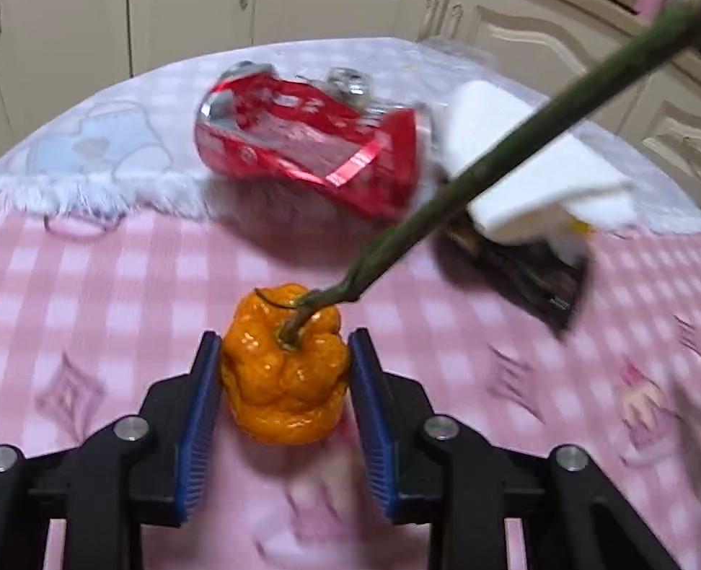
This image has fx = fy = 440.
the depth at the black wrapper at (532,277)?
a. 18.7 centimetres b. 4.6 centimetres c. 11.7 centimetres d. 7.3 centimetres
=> a.
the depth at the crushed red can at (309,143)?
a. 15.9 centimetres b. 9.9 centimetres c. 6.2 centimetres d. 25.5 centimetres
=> a.
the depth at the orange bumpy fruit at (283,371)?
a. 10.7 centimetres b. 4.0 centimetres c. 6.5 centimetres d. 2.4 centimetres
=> a.
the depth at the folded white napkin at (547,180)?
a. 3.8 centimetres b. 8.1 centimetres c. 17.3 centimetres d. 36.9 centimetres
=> c.
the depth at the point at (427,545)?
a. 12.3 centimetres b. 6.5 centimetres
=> a.
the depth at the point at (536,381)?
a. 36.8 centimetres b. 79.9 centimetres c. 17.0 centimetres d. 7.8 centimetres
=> c.
